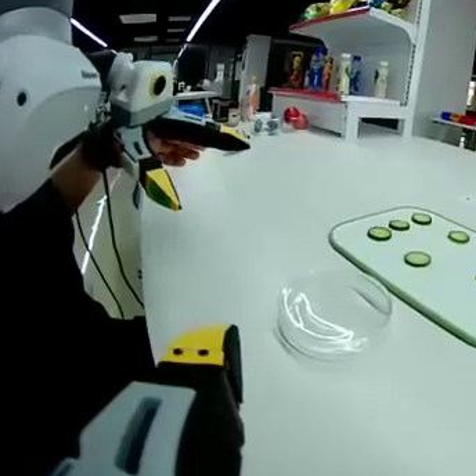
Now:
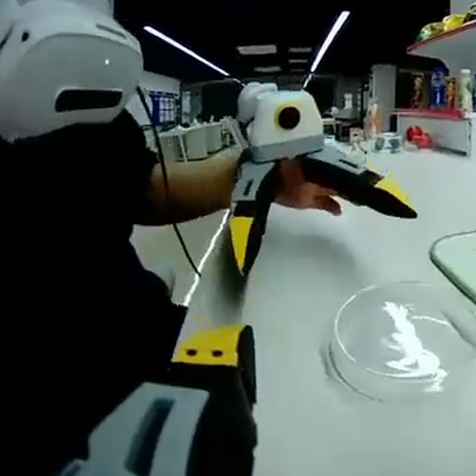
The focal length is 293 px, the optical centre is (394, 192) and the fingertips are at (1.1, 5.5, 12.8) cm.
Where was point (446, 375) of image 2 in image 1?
[366, 340]
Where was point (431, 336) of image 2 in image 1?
[349, 310]
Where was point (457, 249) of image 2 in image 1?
[351, 235]
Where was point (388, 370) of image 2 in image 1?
[326, 339]
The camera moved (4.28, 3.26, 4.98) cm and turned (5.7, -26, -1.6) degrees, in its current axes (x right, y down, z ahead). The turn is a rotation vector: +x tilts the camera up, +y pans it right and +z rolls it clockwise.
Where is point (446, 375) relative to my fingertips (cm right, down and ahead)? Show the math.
Same point in image 1: (366, 340)
Lens distortion: too large to triangulate
Depth by eye ≈ 15.5 cm
Right of the camera ≈ 3.3 cm
Down from the camera ≈ 11.5 cm
From the fingertips = (right, down, depth) - fingertips = (3.3, 11.5, 15.5) - (1.1, 5.5, 12.8) = (2.2, 6.0, 2.7) cm
Between the fingers? no
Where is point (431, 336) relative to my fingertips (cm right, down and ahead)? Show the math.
Same point in image 1: (349, 310)
Lens distortion: too large to triangulate
Depth by eye ≈ 19.2 cm
Right of the camera ≈ 2.7 cm
Down from the camera ≈ 10.4 cm
From the fingertips = (right, down, depth) - fingertips = (2.7, 10.4, 19.2) - (1.1, 5.5, 12.8) = (1.6, 4.9, 6.4) cm
Between the fingers? no
